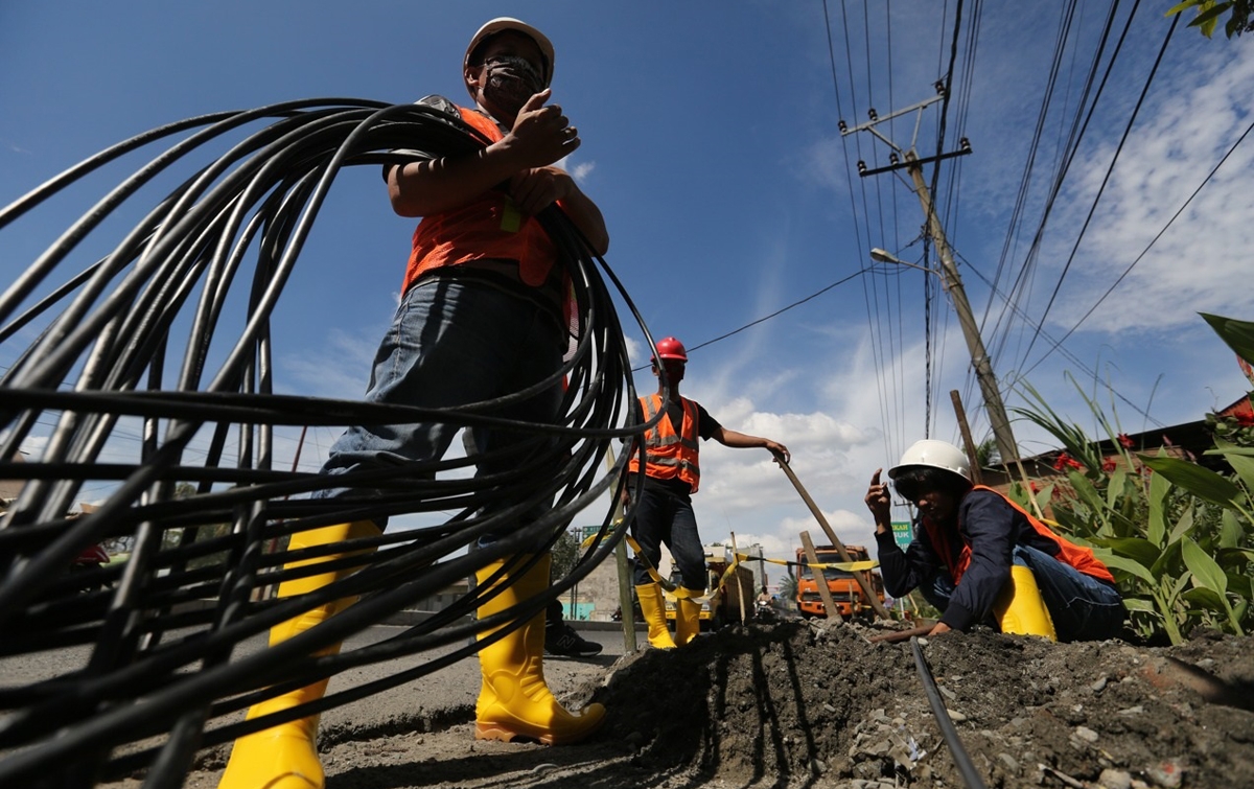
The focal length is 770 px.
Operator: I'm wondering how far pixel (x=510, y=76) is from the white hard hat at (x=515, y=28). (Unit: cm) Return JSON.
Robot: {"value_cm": 14.2}
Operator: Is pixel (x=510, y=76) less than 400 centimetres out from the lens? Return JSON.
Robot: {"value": true}
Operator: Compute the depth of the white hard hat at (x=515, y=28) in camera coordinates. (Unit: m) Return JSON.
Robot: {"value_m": 2.125}
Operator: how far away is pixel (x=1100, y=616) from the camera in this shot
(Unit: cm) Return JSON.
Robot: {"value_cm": 268.6}
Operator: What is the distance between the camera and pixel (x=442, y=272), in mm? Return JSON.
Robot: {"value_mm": 1845}
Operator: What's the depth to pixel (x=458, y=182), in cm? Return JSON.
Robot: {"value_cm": 181.3}
